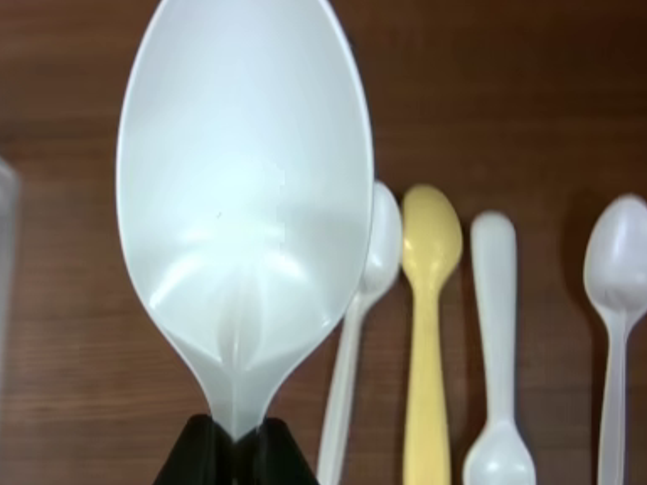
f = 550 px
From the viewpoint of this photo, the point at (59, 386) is 26.0 cm away.
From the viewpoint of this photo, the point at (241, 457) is 8.6 cm away.
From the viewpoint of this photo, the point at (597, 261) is 29.4 cm away.
